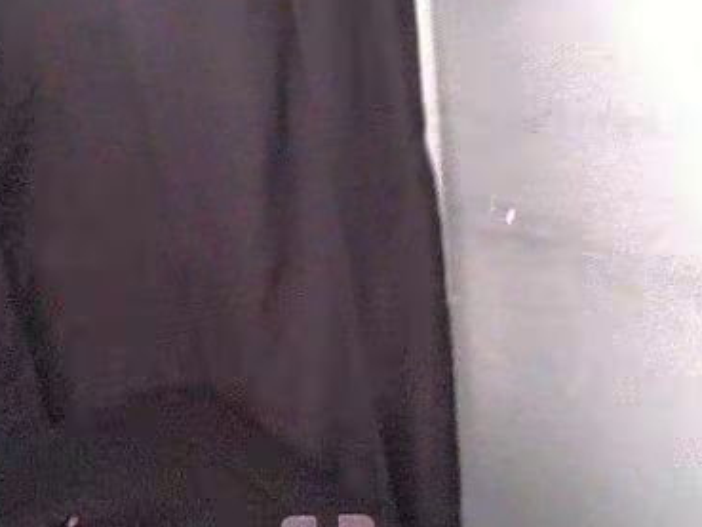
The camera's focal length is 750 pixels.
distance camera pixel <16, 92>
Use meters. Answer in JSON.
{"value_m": 0.727}

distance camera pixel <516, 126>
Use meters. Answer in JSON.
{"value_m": 0.794}

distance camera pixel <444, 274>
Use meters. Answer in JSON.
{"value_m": 0.894}

